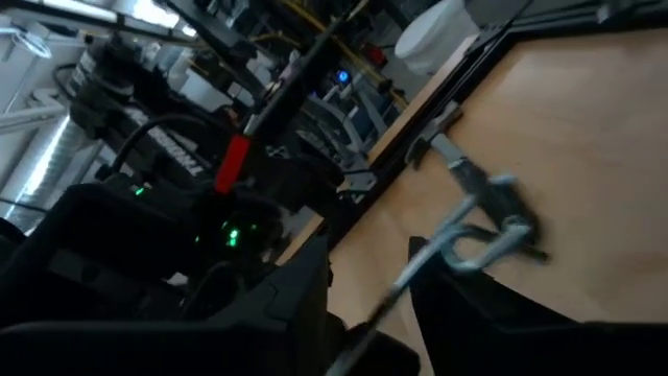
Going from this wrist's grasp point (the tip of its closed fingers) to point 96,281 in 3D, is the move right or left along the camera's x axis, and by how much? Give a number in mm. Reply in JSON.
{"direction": "left", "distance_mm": 112}

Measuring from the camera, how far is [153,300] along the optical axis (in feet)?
0.50

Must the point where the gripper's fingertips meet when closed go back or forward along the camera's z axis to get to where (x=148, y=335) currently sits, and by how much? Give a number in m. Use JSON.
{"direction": "back", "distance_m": 0.074}

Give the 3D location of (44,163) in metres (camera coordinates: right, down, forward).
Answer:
(-3.661, -0.327, 4.190)

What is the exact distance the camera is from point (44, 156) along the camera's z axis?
4180 millimetres

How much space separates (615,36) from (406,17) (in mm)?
2349

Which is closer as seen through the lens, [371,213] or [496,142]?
[496,142]

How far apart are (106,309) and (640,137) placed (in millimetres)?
349

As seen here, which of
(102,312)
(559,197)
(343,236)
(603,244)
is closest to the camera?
(102,312)

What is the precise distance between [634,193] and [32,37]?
523.4cm

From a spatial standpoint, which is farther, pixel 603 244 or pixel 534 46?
pixel 534 46

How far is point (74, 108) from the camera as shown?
31.6 cm

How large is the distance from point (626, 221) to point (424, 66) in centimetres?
178.0

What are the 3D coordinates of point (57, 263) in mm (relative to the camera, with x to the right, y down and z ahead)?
(-111, 29, 133)

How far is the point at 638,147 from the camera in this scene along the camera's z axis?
24.2 cm

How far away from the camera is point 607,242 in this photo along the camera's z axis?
0.22m

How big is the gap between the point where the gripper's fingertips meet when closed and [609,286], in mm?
186

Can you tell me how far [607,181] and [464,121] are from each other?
9.28 inches

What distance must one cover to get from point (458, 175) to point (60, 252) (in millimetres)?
342

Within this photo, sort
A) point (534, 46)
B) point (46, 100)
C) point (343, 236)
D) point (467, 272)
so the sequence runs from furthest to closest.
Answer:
point (46, 100) > point (343, 236) > point (534, 46) > point (467, 272)

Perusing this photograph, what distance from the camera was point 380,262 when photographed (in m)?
0.42

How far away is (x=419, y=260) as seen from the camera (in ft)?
0.32

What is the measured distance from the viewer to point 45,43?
3785mm

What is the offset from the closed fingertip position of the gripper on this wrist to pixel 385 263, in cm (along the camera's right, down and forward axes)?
(5.0, 7.2, 30.5)

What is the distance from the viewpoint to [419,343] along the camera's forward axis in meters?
0.29

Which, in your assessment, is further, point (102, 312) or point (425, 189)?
point (425, 189)

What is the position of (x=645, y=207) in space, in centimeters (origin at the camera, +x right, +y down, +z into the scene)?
(19.8, 1.1, 21.4)
